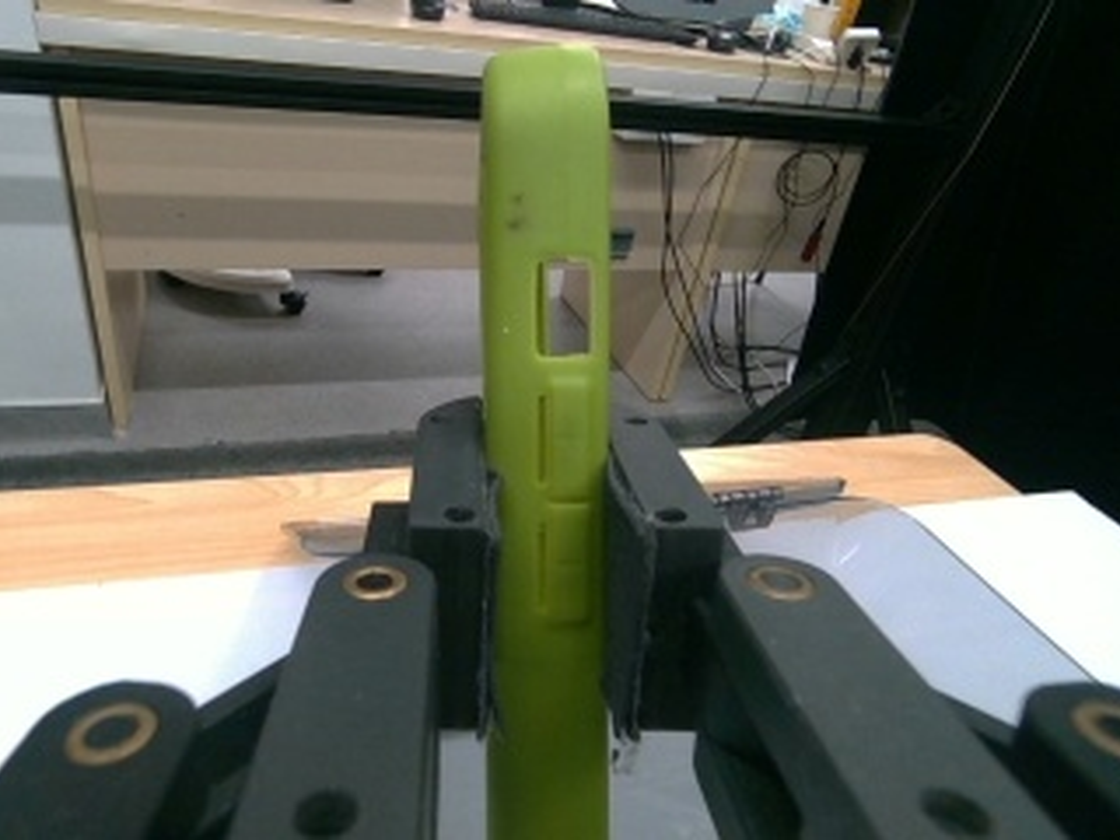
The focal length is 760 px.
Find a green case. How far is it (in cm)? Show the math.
Location: (544, 99)
Opposite edges: (488, 442), (607, 442)
Apparent size = 607 - 488 = 119 px
True size ≈ 1.4 cm
Distance = focal length × true size / apparent size = 760 × 1.4 / 119 = 8.9 cm
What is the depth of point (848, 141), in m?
1.142
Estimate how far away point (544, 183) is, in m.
0.087
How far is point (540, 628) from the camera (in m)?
0.093
